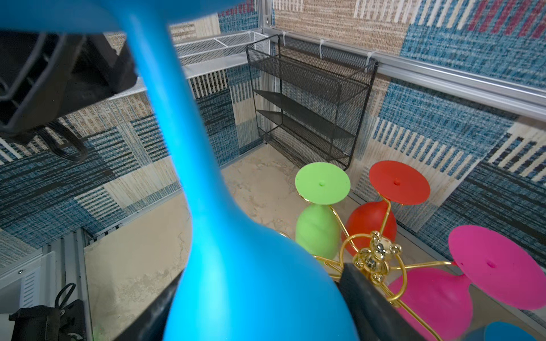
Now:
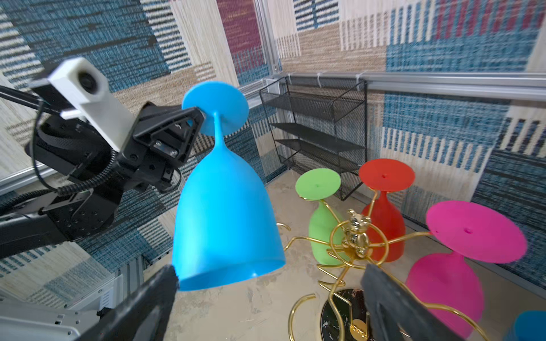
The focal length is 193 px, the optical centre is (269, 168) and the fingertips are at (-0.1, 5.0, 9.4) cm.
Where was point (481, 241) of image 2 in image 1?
[505, 279]
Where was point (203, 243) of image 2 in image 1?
out of view
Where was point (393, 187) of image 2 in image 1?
[407, 198]
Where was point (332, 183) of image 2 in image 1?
[338, 184]
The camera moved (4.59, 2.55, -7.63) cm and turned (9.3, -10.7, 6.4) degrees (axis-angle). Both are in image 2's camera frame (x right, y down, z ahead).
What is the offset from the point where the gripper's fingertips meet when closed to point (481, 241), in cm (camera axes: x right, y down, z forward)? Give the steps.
In image 1: (505, 279)
Lens distortion: small
Without the rotation = (505, 279) rotated by (-9.3, 10.7, -6.4) degrees = (693, 333)
Parallax in x = 693 - 481 = 212 px
Pixels from centre = 693 - 269 = 424 px
Depth = (focal length * move right - pixels from centre * move ahead) / parallax = (193 * 4.59 - 424 * (-7.63)) / 212 = (885.87 - (-3235.12)) / 212 = 4120.99 / 212 = 19.4 cm
Right of the camera ~ 21.4 cm
Down from the camera ~ 6.9 cm
Offset = (right, down, depth) - fingertips = (21.4, 6.9, 19.4) - (-0.1, 5.0, 9.4) = (21.5, 1.9, 10.0) cm
Between the fingers? no
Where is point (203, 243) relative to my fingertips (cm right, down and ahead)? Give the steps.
In image 1: out of view, so can't triangulate
Depth by eye ~ 11.4 cm
Right of the camera ~ -3.9 cm
Down from the camera ~ 4.2 cm
Offset = (right, down, depth) - fingertips = (-3.9, 4.2, 11.4) - (-0.1, 5.0, 9.4) = (-3.8, -0.8, 2.0) cm
Between the fingers? no
